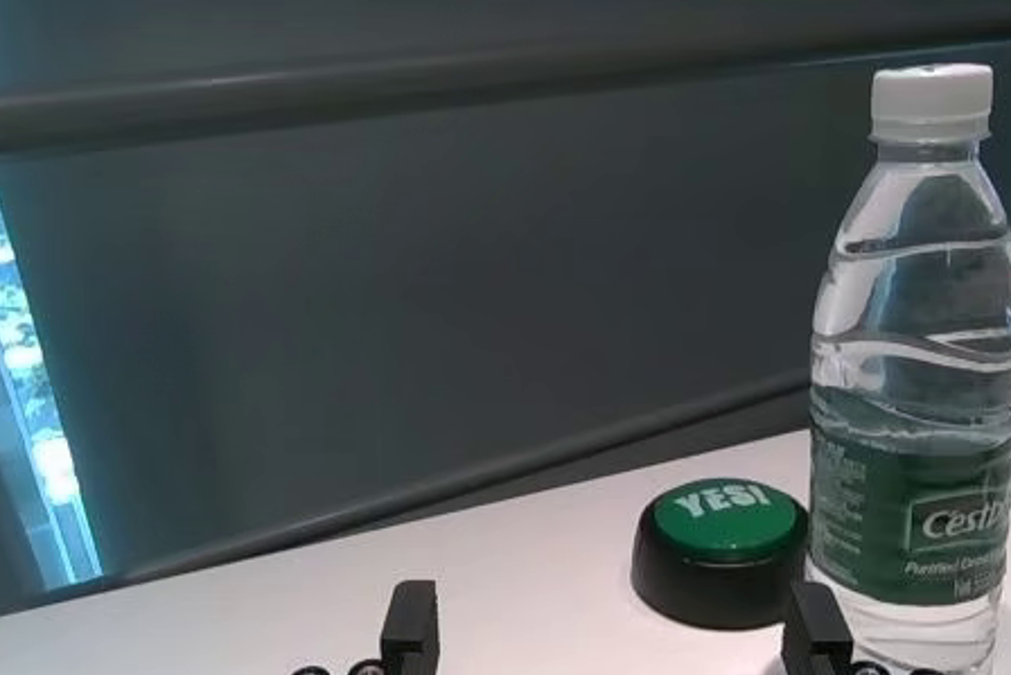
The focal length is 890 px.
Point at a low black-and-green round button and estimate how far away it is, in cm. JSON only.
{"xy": [721, 542], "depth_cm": 37.7}
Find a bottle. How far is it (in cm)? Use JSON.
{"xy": [921, 317], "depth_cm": 25.4}
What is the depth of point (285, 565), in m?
0.45
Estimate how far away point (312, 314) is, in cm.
88.0
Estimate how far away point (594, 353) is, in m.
1.04
